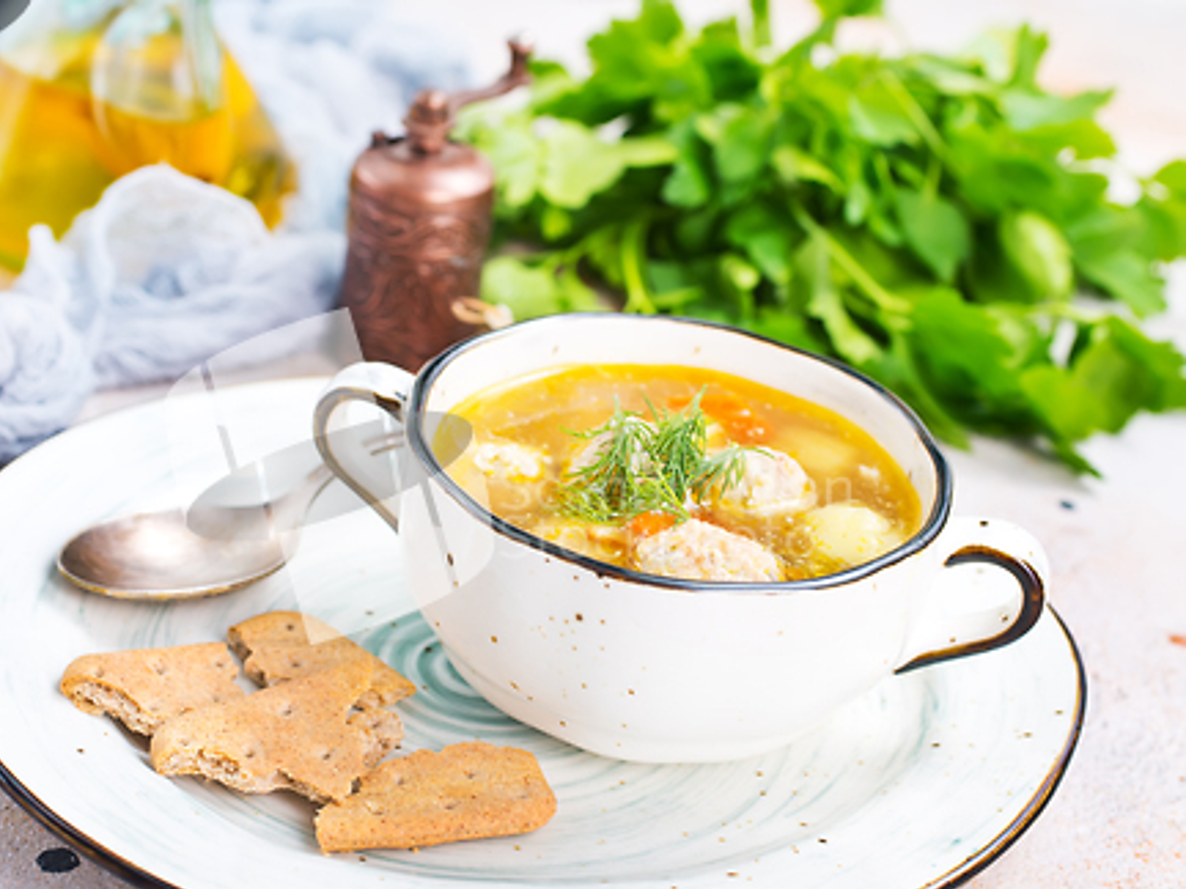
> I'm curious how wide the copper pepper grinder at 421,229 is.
approx. 44 millimetres
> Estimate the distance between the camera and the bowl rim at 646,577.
approx. 383 millimetres
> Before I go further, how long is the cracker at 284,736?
approx. 53 millimetres
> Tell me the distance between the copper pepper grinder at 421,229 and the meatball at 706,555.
approx. 233 millimetres
